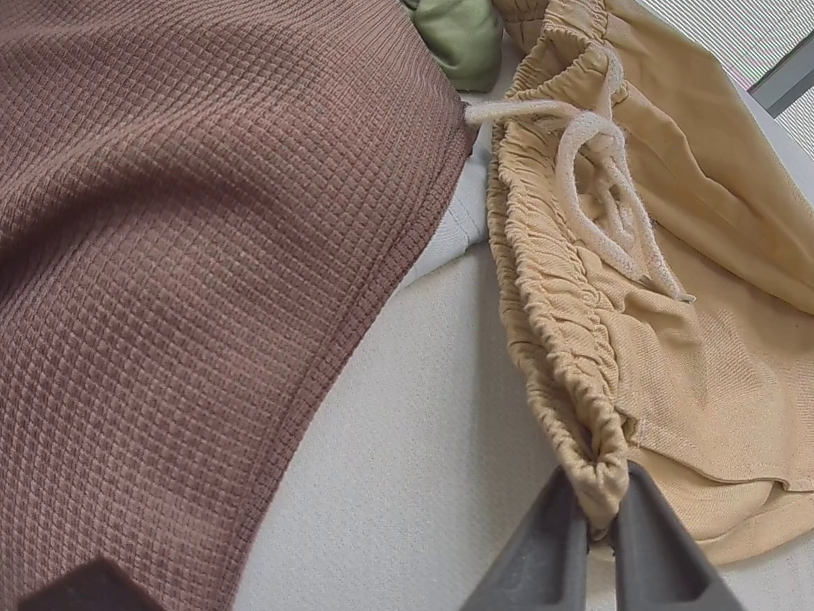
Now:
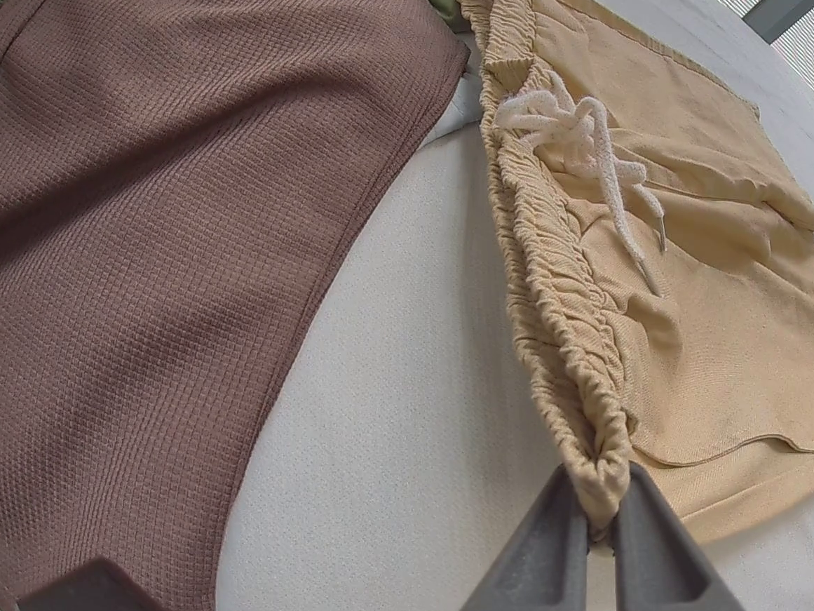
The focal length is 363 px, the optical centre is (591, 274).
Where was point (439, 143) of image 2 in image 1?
[421, 288]
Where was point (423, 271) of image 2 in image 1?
[399, 573]
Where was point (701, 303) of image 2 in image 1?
[792, 494]
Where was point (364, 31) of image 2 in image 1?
[288, 72]
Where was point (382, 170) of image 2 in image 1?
[300, 381]
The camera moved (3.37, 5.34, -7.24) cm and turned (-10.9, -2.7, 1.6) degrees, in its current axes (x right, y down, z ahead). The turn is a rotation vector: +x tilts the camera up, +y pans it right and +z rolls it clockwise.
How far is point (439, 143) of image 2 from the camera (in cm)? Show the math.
Same point in image 1: (421, 288)
Lens distortion: too large to triangulate
Depth by eye ≈ 17.1 cm
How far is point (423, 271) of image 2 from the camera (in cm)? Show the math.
Same point in image 1: (399, 573)
Lens distortion: too large to triangulate
Depth by eye ≈ 14.3 cm
